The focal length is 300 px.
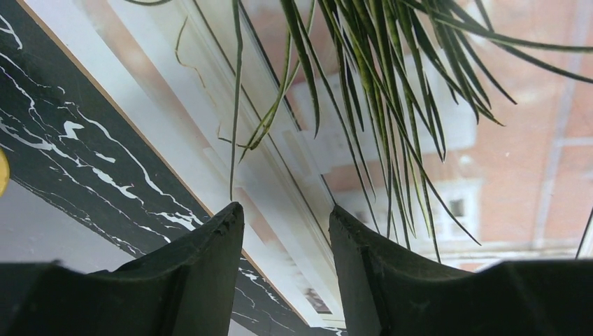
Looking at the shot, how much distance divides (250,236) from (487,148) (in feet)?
0.441

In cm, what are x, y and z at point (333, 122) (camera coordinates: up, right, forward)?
(1.8, 1.6, 11.4)

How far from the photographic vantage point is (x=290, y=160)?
0.133 metres

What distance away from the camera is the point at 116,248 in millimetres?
249

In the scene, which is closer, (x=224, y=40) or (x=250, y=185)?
(x=224, y=40)

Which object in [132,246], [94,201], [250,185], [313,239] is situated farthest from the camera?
[132,246]

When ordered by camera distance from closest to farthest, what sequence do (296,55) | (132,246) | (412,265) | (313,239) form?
(412,265) → (296,55) → (313,239) → (132,246)

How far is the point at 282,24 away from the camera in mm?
92

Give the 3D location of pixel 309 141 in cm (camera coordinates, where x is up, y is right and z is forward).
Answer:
(1.2, 0.7, 12.3)

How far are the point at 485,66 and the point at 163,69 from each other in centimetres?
10.8

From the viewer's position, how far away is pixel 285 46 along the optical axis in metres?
0.096

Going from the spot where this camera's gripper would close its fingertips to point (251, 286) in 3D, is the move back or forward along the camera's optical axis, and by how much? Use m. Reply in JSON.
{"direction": "forward", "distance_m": 0.099}

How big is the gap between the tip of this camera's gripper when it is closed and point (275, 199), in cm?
0.9

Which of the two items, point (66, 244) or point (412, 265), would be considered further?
point (66, 244)

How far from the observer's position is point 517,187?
0.386 feet

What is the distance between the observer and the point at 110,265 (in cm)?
28.0

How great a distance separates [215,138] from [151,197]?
74 mm

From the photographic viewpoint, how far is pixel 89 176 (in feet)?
0.581

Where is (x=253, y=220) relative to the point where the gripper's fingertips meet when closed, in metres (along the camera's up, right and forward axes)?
(-0.011, -0.019, 0.025)

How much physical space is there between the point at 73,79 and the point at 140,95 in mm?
31

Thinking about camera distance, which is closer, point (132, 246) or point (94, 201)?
point (94, 201)

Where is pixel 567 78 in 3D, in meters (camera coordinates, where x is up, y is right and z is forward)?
(0.026, 0.079, 0.086)

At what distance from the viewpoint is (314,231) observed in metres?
0.170

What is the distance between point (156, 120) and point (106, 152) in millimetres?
47

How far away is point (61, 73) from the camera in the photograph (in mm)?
125

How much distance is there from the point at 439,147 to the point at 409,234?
0.191ft

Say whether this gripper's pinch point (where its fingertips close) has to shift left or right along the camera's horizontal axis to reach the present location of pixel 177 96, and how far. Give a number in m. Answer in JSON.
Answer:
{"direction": "left", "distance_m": 0.043}
